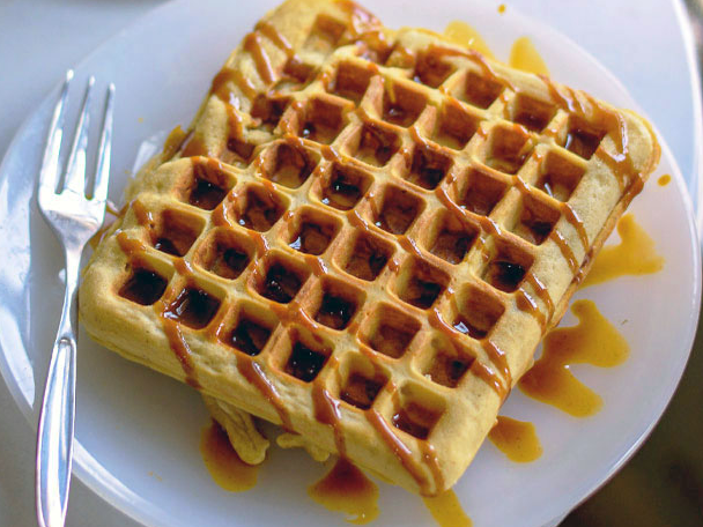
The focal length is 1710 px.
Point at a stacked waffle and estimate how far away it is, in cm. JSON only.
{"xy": [367, 235], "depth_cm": 47.6}
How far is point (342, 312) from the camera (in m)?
0.470
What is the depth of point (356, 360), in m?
0.454
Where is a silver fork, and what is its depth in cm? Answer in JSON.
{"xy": [73, 239], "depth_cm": 48.7}
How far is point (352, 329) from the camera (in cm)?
45.6
